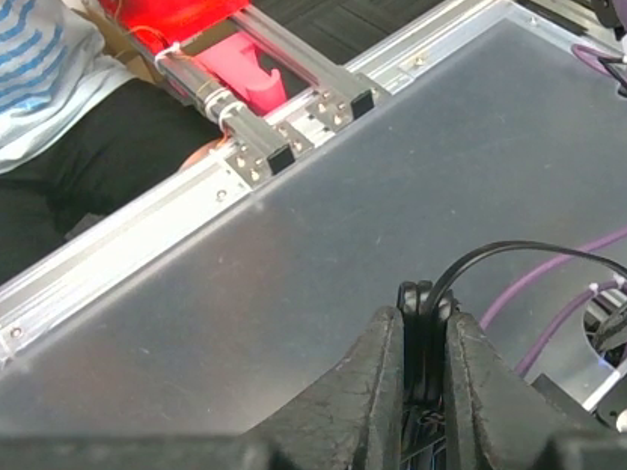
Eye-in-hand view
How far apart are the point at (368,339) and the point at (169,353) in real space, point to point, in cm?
56.1
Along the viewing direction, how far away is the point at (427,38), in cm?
85.9
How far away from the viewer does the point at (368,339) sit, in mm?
122
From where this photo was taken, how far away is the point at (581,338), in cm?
56.7
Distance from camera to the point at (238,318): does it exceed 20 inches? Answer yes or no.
Yes.
